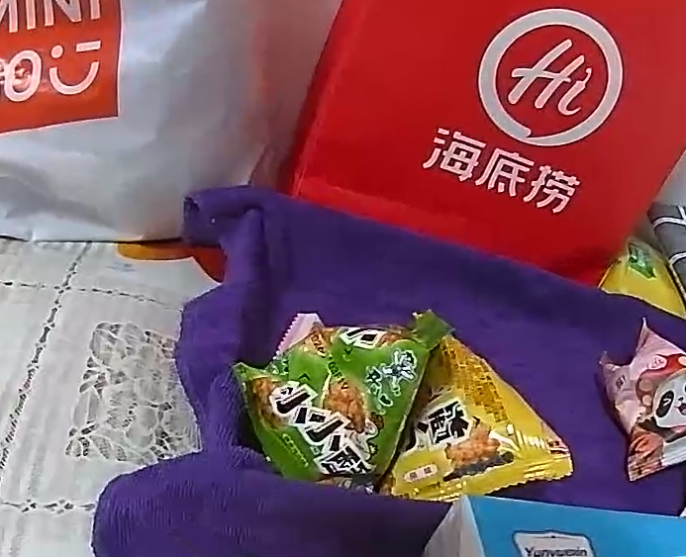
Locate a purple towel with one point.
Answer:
(324, 303)

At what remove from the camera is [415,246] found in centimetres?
36.2

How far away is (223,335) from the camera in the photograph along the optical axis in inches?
8.95

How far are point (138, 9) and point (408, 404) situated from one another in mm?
210

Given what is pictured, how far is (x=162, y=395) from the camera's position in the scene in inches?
9.47

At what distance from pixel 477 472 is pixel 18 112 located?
0.858 ft

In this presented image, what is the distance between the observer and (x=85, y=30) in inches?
9.85

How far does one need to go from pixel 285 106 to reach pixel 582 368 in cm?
27.0

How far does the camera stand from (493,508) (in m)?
0.164

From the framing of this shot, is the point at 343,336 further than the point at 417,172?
No

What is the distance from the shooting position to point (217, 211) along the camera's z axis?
12.48 inches

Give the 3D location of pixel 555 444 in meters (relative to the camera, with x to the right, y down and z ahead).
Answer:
(0.072, 0.056, 0.192)

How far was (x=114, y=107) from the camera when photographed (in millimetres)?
269

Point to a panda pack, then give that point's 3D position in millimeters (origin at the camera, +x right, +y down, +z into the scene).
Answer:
(665, 402), at (172, 62, 288)

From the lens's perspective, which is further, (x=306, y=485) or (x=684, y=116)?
(x=684, y=116)

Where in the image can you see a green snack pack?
[334,412]

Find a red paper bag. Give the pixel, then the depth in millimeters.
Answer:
(522,95), 324 millimeters

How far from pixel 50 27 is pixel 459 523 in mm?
273

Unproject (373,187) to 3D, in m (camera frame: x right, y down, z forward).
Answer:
(0.017, -0.053, 0.356)

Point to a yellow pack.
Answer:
(472, 441)

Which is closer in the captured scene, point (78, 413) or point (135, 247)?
point (78, 413)

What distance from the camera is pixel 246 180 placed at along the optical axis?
0.356 meters
